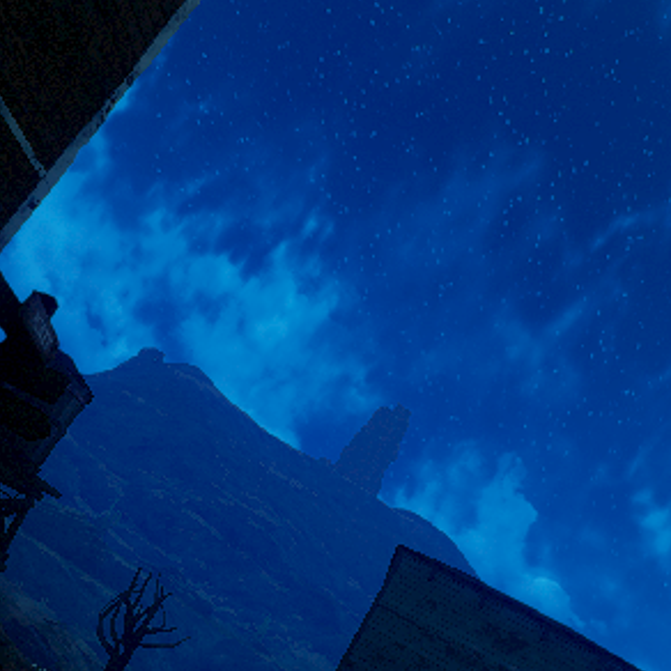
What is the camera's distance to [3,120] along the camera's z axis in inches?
301

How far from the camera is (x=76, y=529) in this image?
66921 mm

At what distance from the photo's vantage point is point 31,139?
8017 millimetres

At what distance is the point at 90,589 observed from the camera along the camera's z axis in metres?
63.3

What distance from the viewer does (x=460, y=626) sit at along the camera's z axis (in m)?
23.6

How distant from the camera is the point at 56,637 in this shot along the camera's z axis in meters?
38.1

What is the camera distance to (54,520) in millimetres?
64952

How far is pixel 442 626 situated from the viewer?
23.6 m
